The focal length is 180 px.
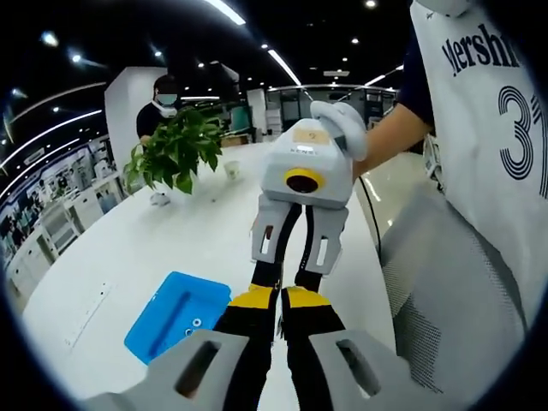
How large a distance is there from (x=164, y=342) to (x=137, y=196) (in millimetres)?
917

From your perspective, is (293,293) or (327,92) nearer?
(293,293)

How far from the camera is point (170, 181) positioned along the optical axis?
0.49 metres

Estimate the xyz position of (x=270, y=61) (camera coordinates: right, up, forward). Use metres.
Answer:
(-0.204, 4.003, 3.787)

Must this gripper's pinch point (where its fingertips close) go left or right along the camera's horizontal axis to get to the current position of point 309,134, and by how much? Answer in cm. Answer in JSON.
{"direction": "right", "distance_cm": 1.9}

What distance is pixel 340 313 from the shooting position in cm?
22.4

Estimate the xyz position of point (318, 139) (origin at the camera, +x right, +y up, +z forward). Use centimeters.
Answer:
(2.8, 4.6, 11.6)

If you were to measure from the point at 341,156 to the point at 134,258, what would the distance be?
527 mm

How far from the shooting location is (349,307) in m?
0.23

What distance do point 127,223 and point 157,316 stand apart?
21.59 inches

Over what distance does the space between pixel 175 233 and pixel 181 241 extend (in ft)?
0.19

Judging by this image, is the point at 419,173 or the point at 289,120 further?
the point at 289,120

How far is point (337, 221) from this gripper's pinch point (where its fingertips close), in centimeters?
8.0

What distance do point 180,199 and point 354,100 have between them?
20.504 feet

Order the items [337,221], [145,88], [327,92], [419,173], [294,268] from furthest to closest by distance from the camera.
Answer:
1. [327,92]
2. [419,173]
3. [145,88]
4. [294,268]
5. [337,221]

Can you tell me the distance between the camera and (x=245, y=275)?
0.32m

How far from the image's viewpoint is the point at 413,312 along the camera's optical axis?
18.7 centimetres

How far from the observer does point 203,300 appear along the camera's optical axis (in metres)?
0.26

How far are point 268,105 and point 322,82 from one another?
2080mm

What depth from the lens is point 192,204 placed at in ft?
2.02

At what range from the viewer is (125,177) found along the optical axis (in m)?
0.46

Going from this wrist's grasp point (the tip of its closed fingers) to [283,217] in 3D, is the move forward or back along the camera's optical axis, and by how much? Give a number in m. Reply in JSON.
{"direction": "forward", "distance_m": 0.052}

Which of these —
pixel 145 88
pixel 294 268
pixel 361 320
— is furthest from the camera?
pixel 145 88

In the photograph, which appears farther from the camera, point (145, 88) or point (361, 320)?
point (145, 88)

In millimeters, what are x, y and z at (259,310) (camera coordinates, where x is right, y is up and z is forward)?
(-9, -53, 81)

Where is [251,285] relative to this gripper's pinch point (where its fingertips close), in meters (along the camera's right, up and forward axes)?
(-0.027, -0.012, 0.033)

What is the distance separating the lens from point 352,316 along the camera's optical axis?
215 millimetres
